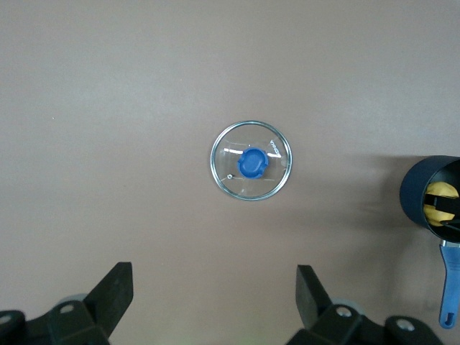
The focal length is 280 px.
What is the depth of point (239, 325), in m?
0.657
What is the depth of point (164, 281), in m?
0.643
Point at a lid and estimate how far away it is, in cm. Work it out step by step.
Location: (251, 157)
Edge pixels: (210, 160), (291, 160)
Size in pixels = 291 - 210 = 81 px
Physical size ≈ 17.3 cm
Distance from the camera = focal length * physical size / size in pixels = 280 * 17.3 / 81 = 59.8 cm
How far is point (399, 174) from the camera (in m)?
0.601
